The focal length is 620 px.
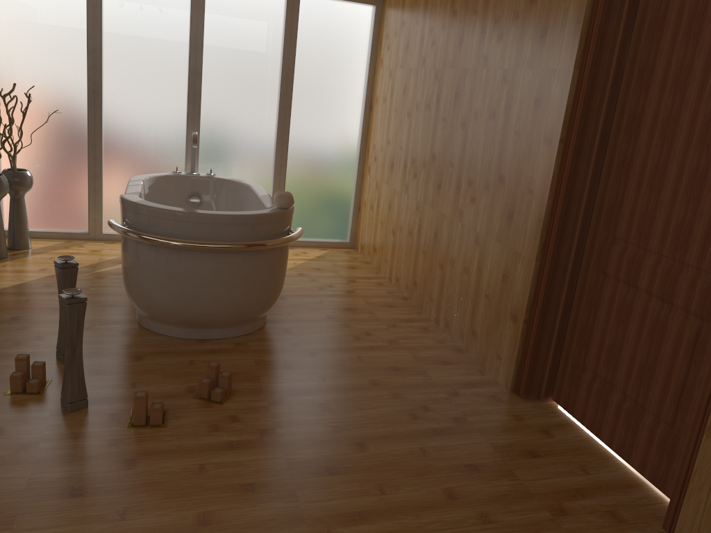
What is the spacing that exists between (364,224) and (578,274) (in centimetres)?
255

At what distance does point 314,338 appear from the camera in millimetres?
3324

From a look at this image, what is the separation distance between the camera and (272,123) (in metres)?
4.84

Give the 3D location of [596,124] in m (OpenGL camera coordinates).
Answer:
(1.01, 0.59, -2.57)

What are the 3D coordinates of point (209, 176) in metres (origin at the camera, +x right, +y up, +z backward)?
(-1.05, 0.65, -4.44)

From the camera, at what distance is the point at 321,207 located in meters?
5.16

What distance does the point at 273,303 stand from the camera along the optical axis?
10.8 ft

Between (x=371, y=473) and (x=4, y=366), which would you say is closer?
(x=371, y=473)

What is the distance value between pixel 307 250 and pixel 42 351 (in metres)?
2.54

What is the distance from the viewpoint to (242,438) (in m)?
2.33

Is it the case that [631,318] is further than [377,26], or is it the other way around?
[377,26]

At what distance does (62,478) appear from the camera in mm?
1990

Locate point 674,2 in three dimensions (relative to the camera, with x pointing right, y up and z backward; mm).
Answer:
(1169, 968, -2256)

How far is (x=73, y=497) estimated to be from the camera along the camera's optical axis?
191 cm

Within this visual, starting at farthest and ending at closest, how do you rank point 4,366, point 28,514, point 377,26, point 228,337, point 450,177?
point 377,26 > point 450,177 > point 228,337 > point 4,366 > point 28,514

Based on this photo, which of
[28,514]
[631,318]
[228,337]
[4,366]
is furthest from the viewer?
[228,337]

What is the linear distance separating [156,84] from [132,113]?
0.28 meters

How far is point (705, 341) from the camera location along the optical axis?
2092 millimetres

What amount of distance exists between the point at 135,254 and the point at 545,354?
1.99 m

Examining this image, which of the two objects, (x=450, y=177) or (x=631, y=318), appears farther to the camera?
(x=450, y=177)

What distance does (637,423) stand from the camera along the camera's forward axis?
7.79 feet

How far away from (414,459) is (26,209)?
11.9 feet

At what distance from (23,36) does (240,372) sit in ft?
9.86
